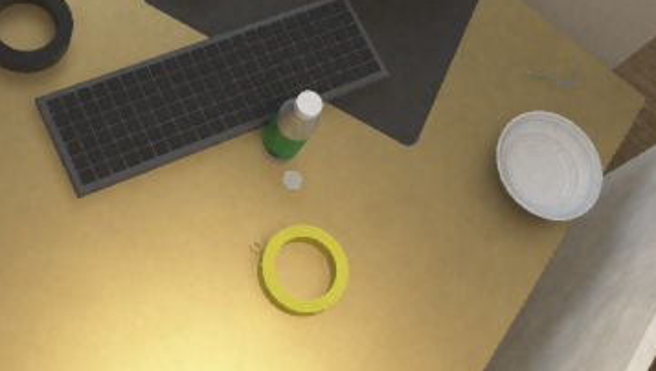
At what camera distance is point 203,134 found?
4.170ft

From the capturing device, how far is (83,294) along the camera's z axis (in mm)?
1186

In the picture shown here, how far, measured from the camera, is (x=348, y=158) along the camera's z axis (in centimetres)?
133.9

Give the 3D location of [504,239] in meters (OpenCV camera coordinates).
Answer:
(0.223, 0.068, 1.369)

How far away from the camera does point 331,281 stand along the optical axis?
4.169 ft

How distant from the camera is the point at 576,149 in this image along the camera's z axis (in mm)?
1422

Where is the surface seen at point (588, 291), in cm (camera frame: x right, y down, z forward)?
(33.7, 13.5, 140.5)

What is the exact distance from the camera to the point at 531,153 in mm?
1418

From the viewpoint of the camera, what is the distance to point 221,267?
124.4cm

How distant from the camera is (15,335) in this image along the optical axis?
45.29 inches

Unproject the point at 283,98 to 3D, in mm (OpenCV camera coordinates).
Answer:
(-55, -109, 1319)

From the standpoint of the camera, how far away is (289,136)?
1228mm
